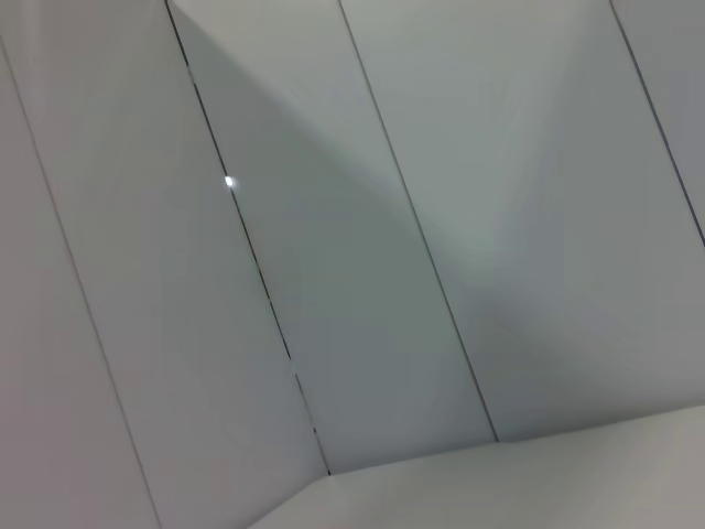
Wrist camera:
Prompt: Are the camera and the spot at (320, 488) separated by more than 0.54 m?
Response: Yep.

Prompt: I need to know if the spot at (328, 430) is closer than 2 m to the camera.
Response: Yep.

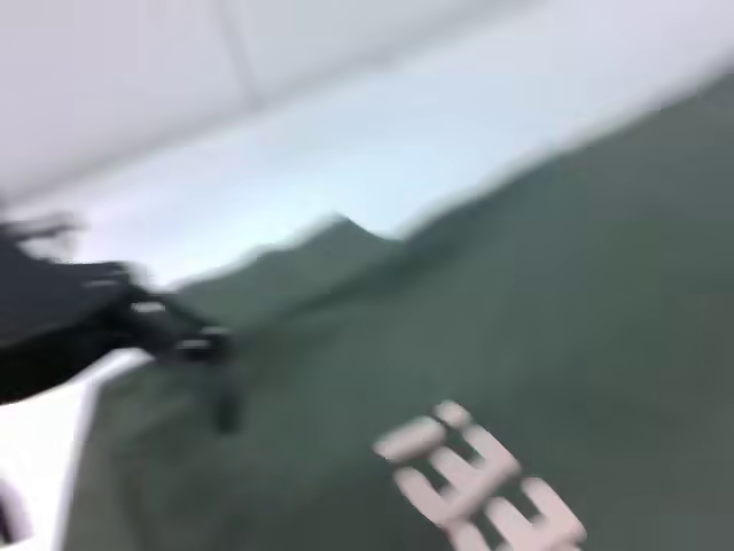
Prompt: Are the camera and the spot at (76, 478) separated by more than 0.2 m?
Response: Yep.

Prompt: I need to know if the spot at (484, 167) is closer than 0.9 m to the camera.
Response: Yep.

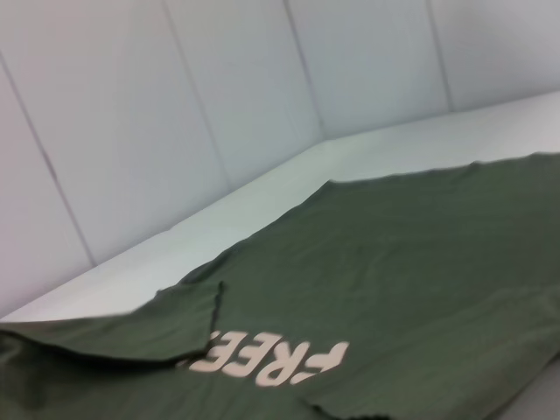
Prompt: Are the camera and the spot at (193, 361) separated by more than 0.35 m?
Response: Yep.

Prompt: I need to know if the spot at (535, 79) is closer than 0.6 m to the camera.
Response: Nope.

